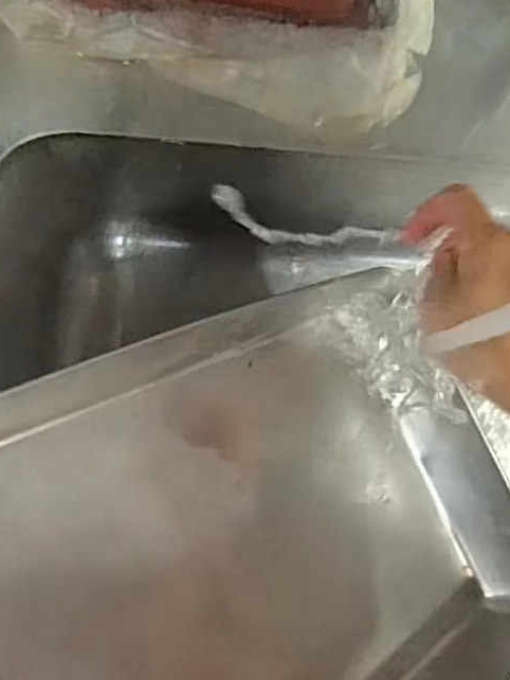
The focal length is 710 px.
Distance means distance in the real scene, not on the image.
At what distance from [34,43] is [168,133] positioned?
0.323ft

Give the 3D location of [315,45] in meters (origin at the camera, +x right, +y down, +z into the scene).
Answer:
(0.034, -0.167, 0.405)

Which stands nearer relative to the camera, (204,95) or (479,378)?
(479,378)

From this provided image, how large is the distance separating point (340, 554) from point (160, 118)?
0.313m

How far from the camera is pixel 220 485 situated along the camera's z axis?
1.510ft

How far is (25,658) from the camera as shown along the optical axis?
1.171ft

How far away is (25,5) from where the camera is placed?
0.388 meters

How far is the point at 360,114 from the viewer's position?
1.429 ft

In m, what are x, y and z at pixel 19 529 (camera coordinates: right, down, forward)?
(-0.127, 0.102, 0.373)

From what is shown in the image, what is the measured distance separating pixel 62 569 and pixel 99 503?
4.1 centimetres

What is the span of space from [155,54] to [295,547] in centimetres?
32.9

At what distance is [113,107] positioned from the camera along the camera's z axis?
432 millimetres

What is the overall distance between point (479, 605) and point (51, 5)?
0.503 m

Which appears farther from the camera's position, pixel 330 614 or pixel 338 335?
pixel 338 335

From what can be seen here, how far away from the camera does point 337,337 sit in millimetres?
573

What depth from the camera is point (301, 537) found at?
479mm

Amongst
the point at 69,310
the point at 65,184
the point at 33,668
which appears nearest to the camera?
the point at 33,668

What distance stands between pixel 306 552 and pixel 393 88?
0.985 ft

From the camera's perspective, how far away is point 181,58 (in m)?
0.428

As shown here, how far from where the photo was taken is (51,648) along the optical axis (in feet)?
1.202

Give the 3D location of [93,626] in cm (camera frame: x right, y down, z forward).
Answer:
(-8.9, 15.8, 38.4)

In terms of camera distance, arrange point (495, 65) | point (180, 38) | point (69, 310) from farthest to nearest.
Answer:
point (69, 310) → point (495, 65) → point (180, 38)

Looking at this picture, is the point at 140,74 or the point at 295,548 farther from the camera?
the point at 295,548
